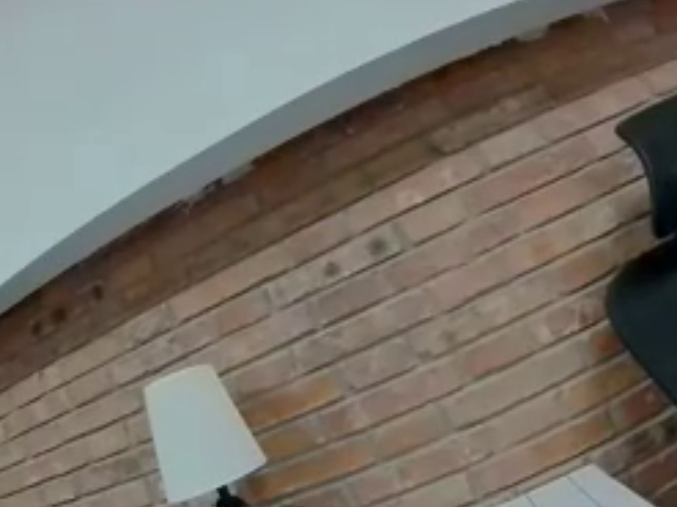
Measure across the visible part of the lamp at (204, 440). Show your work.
Physical size ≈ 13.5 cm
Endpoints: (158, 451), (248, 431)
Size in pixels = √((248 − 158)² + (451 − 431)²) = 92 px
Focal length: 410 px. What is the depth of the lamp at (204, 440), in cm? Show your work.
Distance = focal length × physical size ÷ size in pixels = 410 × 13.5 ÷ 92 = 60.2 cm
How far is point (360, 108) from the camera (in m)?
0.699
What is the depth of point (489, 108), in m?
0.644
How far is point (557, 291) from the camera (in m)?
0.597
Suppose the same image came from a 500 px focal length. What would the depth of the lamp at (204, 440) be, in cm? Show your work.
Distance = focal length × physical size ÷ size in pixels = 500 × 13.5 ÷ 92 = 73.4 cm
